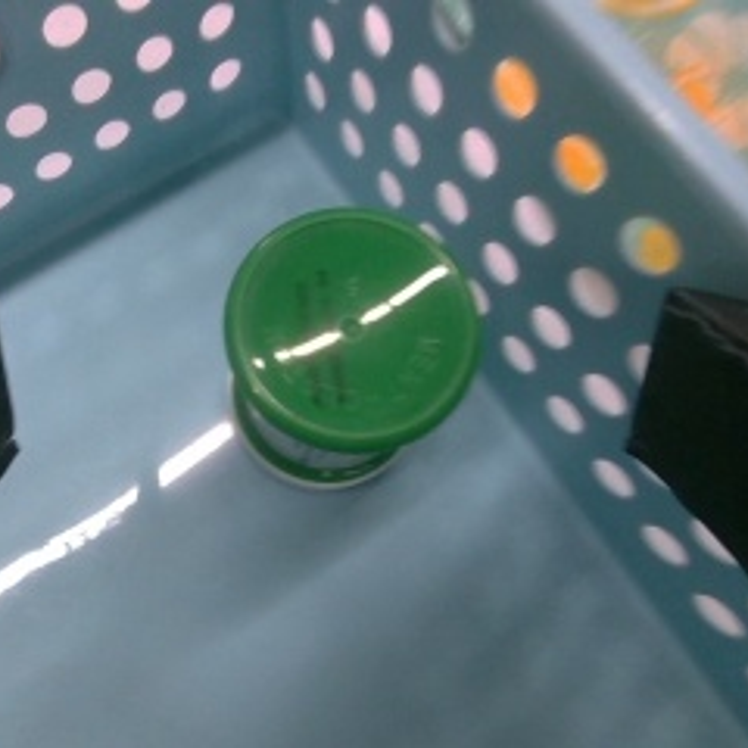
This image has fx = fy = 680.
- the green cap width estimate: 3.8 centimetres.
